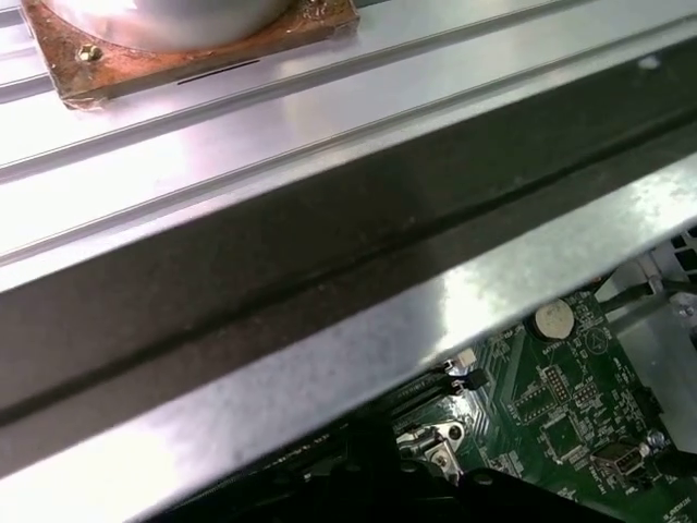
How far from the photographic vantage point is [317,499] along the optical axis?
0.287ft

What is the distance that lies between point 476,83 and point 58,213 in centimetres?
22.9

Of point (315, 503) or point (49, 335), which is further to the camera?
point (315, 503)

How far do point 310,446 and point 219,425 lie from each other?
15.7cm

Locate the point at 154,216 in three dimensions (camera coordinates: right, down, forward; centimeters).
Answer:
(-8.9, -2.3, 20.0)

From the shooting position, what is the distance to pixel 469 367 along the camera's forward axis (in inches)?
6.98

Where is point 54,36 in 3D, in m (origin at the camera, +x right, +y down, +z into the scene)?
(-0.139, -0.109, 0.203)

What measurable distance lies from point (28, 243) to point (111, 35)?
105mm

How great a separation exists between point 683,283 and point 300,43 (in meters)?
0.244

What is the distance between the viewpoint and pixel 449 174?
0.124 ft

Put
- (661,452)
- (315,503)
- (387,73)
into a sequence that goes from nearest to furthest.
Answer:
(315,503), (661,452), (387,73)

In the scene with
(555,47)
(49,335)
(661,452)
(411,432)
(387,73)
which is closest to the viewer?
(49,335)

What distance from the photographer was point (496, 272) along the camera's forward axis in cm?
3.8

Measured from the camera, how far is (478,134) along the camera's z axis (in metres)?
0.039

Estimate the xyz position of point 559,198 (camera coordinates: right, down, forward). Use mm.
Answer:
(20, -6, 41)

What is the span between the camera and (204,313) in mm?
32

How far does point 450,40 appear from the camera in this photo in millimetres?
253

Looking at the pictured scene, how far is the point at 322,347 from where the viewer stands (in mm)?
34

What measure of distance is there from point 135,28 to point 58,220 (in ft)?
0.315

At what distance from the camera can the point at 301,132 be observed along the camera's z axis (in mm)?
224

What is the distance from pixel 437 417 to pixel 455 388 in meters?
0.016

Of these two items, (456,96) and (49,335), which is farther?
(456,96)

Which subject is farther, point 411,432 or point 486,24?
point 486,24
